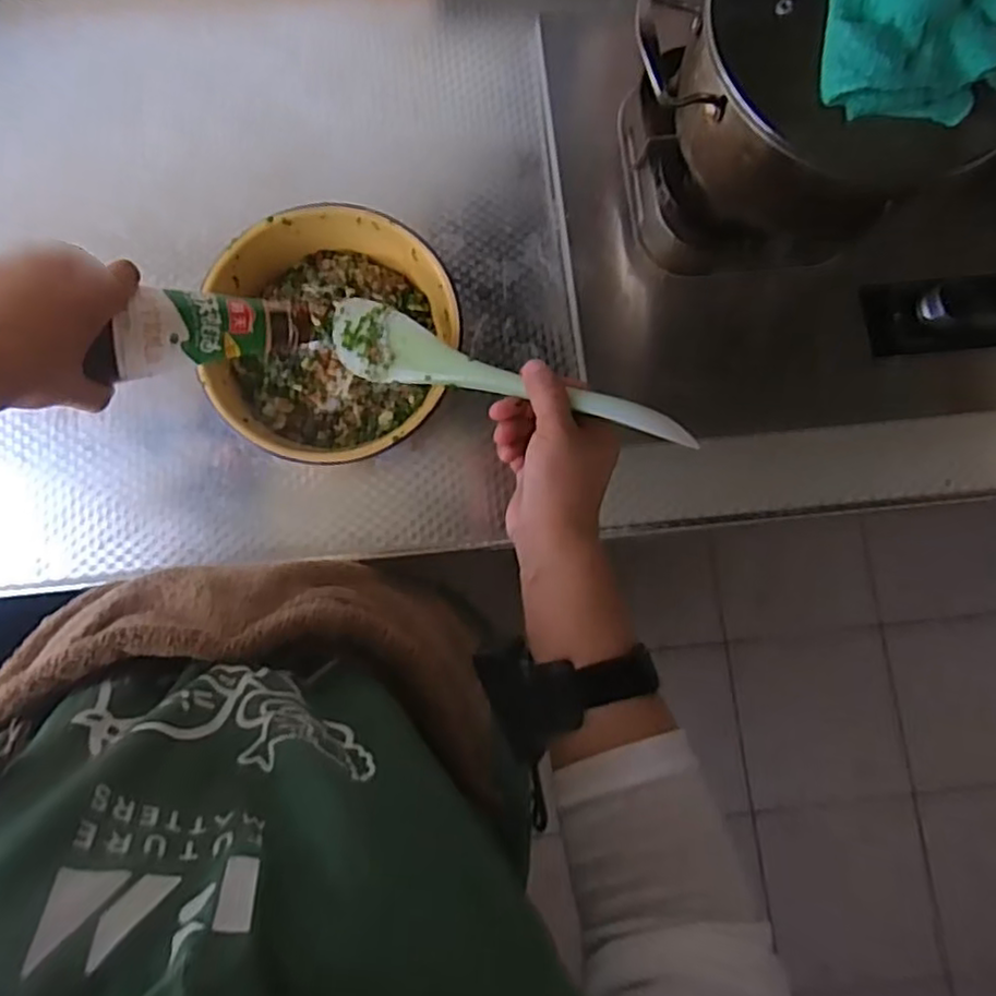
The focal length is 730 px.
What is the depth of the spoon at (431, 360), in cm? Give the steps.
Edges: (331, 325), (698, 448)
Physical size across the line of sight ≈ 26.9 cm
Size in pixels = √((698 - 331)² + (448 - 325)²) = 387 px
Distance from the camera = focal length · physical size / size in pixels = 730 · 26.9 / 387 = 50.7 cm
